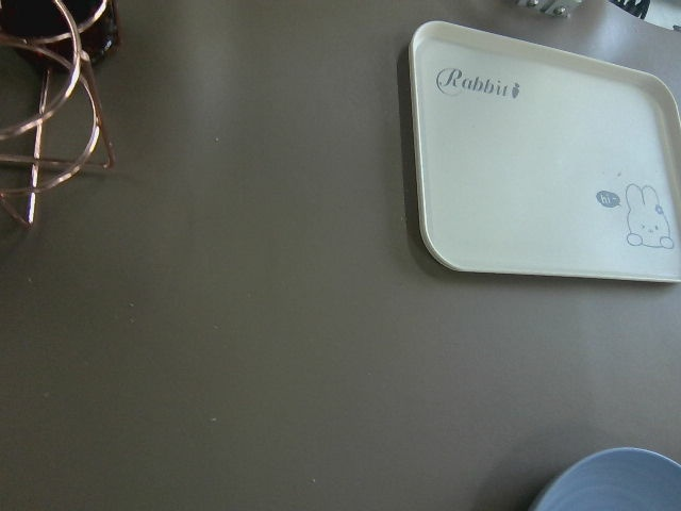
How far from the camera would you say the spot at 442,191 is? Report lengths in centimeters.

It's roughly 40.5 centimeters from the lens.

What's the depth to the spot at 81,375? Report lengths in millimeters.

Roughly 291 millimeters from the viewpoint.

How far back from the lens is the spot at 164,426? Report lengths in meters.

I'd estimate 0.298 meters.

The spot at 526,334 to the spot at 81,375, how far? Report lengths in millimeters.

Around 320 millimeters, point to point.

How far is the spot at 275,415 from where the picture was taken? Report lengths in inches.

Close to 12.6 inches.

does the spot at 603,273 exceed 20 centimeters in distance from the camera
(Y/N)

Y

